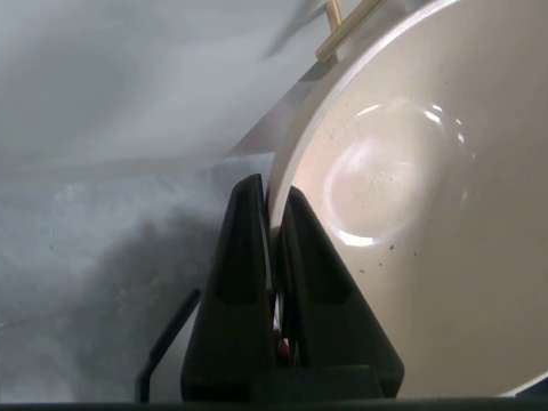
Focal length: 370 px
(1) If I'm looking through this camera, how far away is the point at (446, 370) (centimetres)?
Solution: 16.8
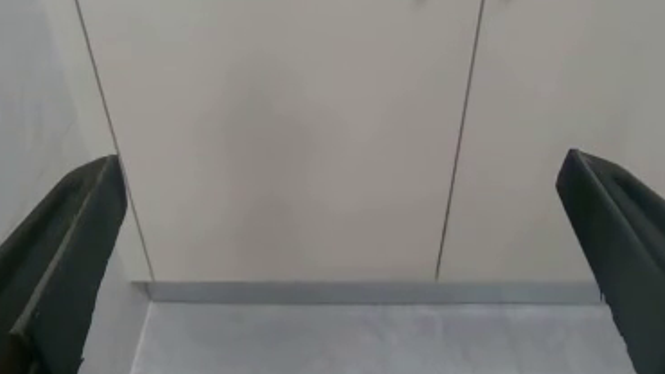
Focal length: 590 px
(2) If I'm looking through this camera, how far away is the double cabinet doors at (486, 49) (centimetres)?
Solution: 60.6
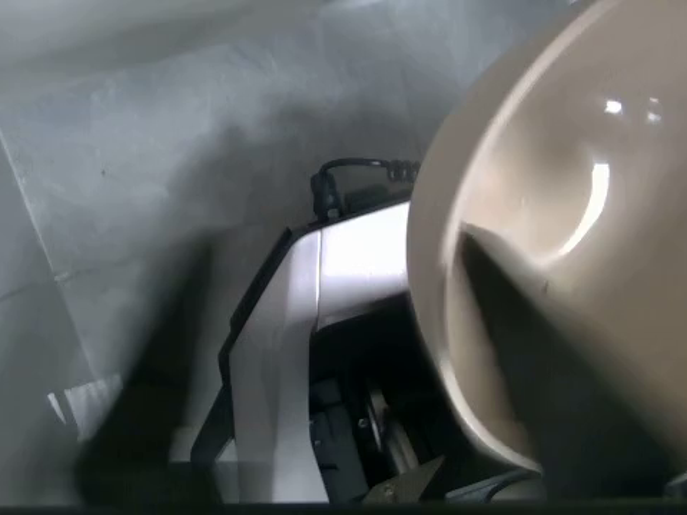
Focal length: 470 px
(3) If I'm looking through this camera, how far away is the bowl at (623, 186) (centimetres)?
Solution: 20.9
